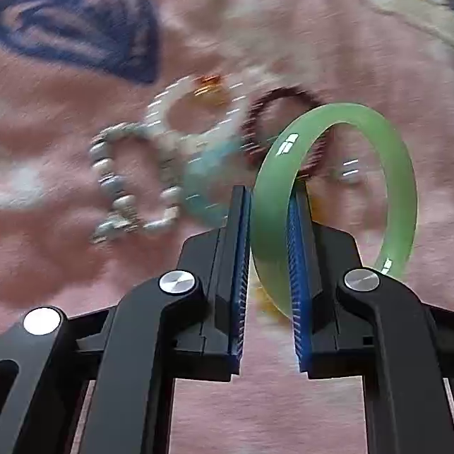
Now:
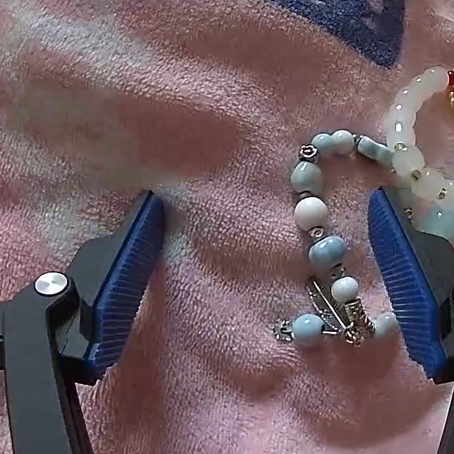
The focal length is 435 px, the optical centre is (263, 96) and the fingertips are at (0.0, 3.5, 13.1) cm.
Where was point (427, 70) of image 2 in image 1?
[180, 79]
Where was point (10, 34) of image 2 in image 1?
out of view
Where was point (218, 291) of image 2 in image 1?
[58, 217]
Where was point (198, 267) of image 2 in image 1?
[46, 205]
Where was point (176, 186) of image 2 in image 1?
[30, 168]
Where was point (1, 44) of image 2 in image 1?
out of view
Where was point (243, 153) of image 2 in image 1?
[63, 145]
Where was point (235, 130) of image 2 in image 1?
[58, 135]
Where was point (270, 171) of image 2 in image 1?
[79, 151]
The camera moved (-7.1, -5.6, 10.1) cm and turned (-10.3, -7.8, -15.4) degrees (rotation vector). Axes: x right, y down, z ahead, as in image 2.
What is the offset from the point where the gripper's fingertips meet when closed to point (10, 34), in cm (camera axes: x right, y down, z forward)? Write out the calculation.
In image 1: out of view, so can't triangulate
Estimated depth ≈ 11.6 cm
Right of the camera ≈ -7.7 cm
Down from the camera ≈ -1.9 cm
From the fingertips = (right, down, depth) - fingertips = (-7.7, -1.9, 11.6) - (0.0, 3.5, 13.1) = (-7.7, -5.4, -1.5) cm
Would closing now pinch that exact spot? no
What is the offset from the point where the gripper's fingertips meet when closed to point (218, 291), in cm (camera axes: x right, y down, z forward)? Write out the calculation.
In image 1: (58, 217)
Lens distortion: significant, but it mostly cancels in the depth
With the camera's turn undone = (58, 217) rotated by (10.3, 7.8, 15.4) degrees = (117, 86)
Disparity in y = 86 - 291 = -205 px
Pixels from centre = 86 - 96 = -10 px
Depth = (focal length · move down - pixels from centre · move ahead) / disparity = (435 · (-5.6) - (-10) · 10.1) / (-205) = (-2436 - (-101)) / (-205) = -2335 / (-205) = 11.4 cm
Right of the camera ≈ -1.3 cm
Down from the camera ≈ 5.5 cm
From the fingertips = (right, down, depth) - fingertips = (-1.3, 5.5, 11.4) - (0.0, 3.5, 13.1) = (-1.3, 2.0, -1.7) cm
Would closing now pinch that exact spot? maybe
